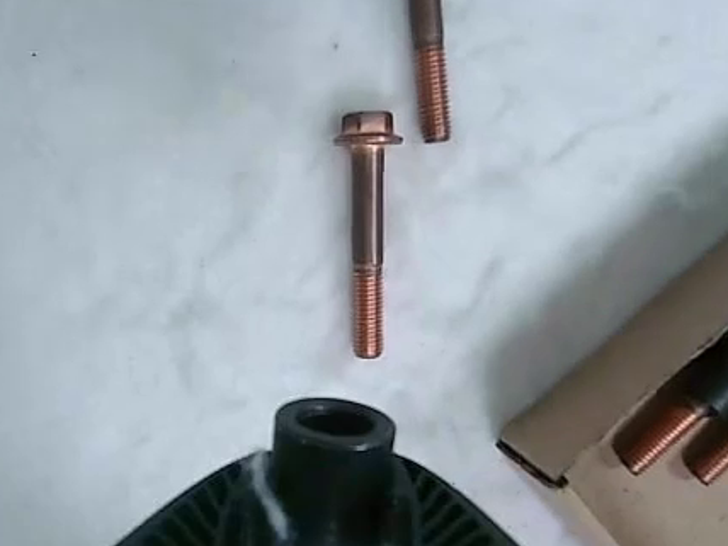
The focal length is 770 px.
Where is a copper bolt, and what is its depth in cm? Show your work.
Pixel: (366, 131)
Edge pixels: (368, 113), (368, 358)
Apparent size = 358 - 113 = 245 px
Actual size ≈ 7.2 cm
Depth = focal length × actual size / apparent size = 770 × 7.2 / 245 = 22.6 cm
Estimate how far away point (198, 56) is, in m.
0.225
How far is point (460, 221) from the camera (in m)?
0.241
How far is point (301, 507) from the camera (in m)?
0.124
